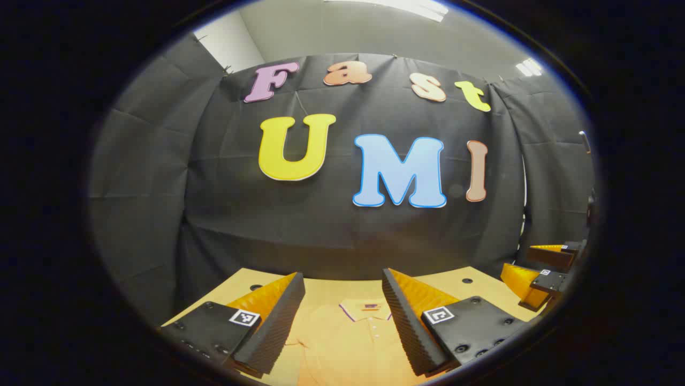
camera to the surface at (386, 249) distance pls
65.6 cm.
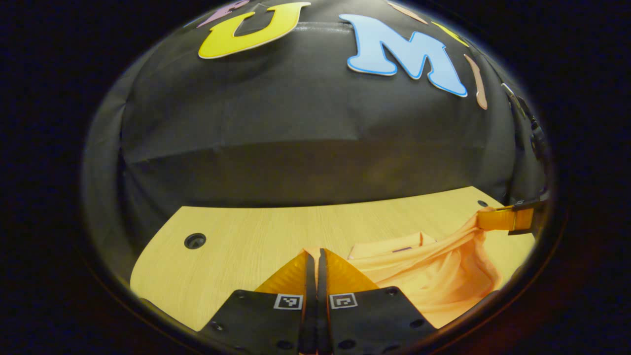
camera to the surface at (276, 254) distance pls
22.9 cm.
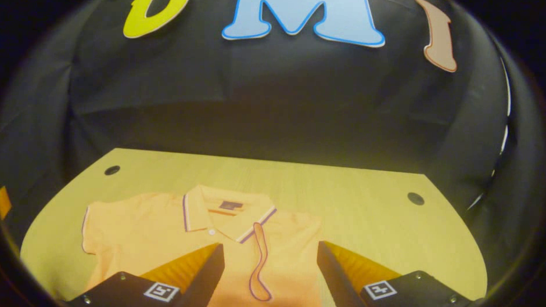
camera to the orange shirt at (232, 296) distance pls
15.8 cm.
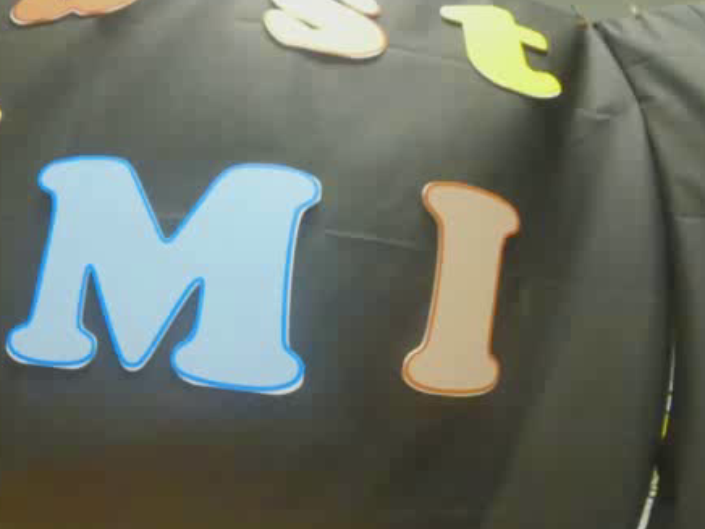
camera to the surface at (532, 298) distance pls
70.0 cm.
